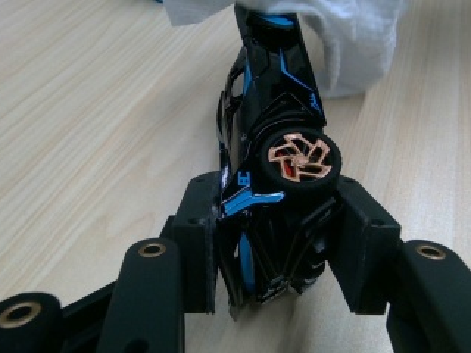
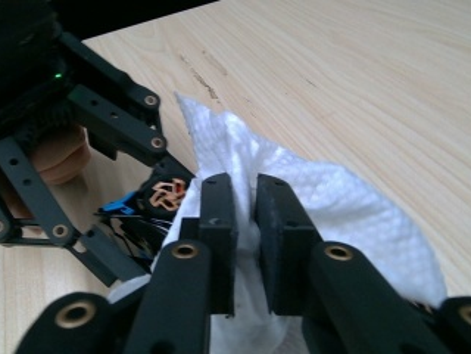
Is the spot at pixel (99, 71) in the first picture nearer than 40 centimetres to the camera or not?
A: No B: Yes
B
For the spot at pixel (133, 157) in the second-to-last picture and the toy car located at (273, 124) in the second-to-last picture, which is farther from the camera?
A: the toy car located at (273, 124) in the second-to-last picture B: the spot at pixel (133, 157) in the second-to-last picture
B
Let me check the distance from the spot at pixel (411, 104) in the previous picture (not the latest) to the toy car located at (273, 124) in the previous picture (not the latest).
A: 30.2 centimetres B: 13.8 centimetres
B
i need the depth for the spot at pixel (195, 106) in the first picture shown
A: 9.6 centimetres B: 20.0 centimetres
B
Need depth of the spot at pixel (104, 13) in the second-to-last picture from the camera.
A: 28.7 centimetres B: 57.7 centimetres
A
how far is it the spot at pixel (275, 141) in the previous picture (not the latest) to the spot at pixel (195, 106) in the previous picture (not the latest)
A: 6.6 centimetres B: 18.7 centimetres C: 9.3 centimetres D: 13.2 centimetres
D
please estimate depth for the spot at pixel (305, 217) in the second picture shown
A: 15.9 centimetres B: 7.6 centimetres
B
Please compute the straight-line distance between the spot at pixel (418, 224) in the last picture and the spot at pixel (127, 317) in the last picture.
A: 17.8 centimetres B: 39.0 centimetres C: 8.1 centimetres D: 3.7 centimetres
A
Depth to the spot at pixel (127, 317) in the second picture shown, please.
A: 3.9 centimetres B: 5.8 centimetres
B
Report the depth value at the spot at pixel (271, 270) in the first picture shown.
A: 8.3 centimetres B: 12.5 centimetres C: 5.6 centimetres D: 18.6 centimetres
A
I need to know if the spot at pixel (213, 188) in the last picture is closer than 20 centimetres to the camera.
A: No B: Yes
B
